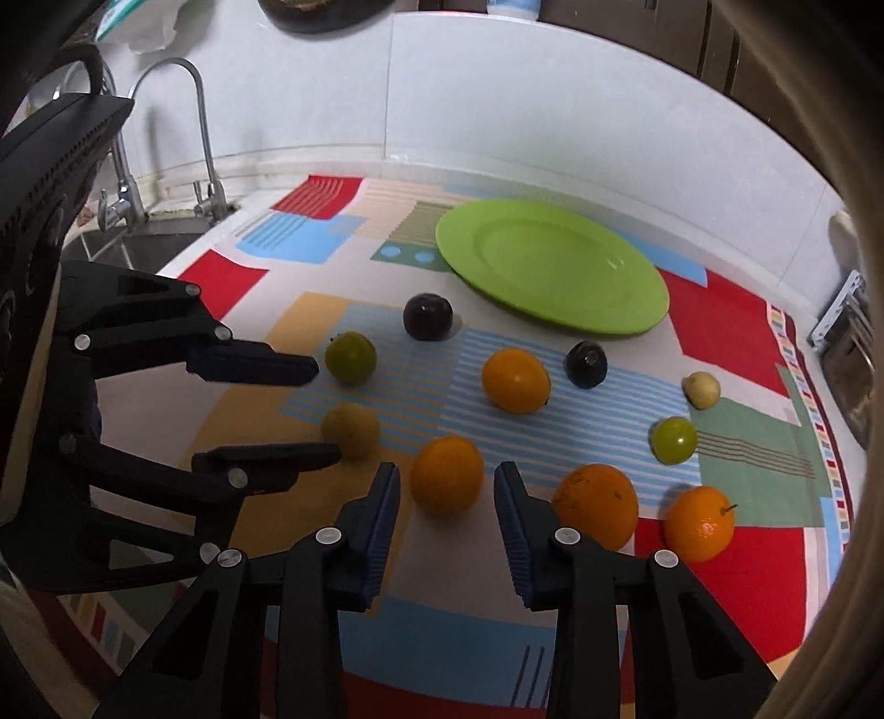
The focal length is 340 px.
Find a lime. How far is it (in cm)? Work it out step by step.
Pixel: (351, 358)
Edges: (332, 339), (369, 376)
Apparent size = √((369 - 332)² + (376 - 339)²) = 52 px
Physical size ≈ 2.8 cm
Distance from the camera = focal length × physical size / apparent size = 340 × 2.8 / 52 = 18.3 cm
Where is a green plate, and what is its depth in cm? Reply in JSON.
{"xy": [538, 258], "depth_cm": 28.5}
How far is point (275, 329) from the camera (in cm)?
20.6
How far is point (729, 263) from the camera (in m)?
0.309
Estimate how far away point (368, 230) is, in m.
0.301
